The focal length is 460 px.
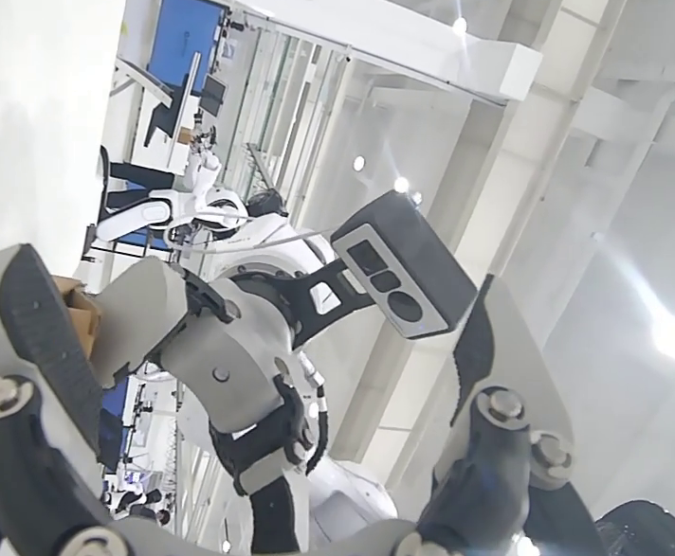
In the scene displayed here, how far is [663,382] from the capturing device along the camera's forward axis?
4.271 meters

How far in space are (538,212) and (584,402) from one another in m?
1.943

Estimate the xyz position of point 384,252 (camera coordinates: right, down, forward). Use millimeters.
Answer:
(21, -12, 210)

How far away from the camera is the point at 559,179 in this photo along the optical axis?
4928mm

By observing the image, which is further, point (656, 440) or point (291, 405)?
point (656, 440)

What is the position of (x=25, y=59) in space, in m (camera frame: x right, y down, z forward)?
(-0.211, -0.150, 0.269)

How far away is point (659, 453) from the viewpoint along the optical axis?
4292mm

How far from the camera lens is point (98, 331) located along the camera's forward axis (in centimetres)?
16.9

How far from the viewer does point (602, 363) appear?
4.648 metres

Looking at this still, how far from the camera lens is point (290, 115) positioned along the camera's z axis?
6.228m

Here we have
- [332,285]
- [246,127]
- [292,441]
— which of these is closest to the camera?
[292,441]

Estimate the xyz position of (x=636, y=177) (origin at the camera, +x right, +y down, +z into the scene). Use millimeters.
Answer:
(2719, -923, 4462)

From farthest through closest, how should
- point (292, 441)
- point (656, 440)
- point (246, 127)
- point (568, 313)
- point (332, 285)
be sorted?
point (246, 127) > point (568, 313) > point (656, 440) > point (332, 285) > point (292, 441)

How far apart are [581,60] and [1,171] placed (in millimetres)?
5376

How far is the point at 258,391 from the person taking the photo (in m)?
0.215

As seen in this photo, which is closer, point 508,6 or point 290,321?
point 290,321

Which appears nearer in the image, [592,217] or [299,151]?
[592,217]

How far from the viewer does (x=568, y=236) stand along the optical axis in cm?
488.4

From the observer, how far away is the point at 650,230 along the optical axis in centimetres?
435.4

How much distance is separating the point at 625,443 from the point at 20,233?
17.389 ft

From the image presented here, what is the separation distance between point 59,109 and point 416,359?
213.10 inches

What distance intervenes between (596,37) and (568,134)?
92.9 centimetres

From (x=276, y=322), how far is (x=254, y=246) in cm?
8.9
